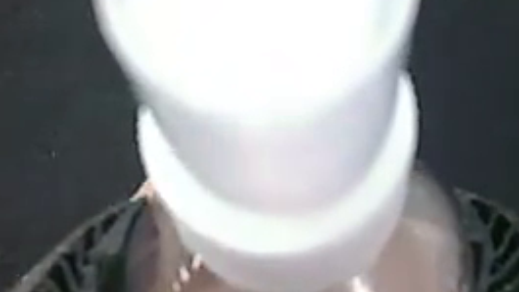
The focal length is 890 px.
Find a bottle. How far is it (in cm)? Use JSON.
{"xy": [300, 261], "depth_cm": 9.5}
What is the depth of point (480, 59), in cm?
26.7
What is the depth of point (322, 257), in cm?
9.6
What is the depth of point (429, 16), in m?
0.275
